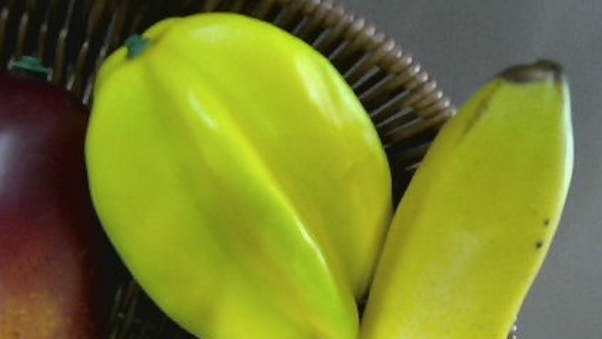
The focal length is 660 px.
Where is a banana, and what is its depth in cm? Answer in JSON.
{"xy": [479, 210], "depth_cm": 14.9}
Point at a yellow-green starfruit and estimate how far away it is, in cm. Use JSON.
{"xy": [238, 165], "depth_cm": 13.7}
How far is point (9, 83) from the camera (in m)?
0.159
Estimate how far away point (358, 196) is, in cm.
17.1
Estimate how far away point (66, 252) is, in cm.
16.0
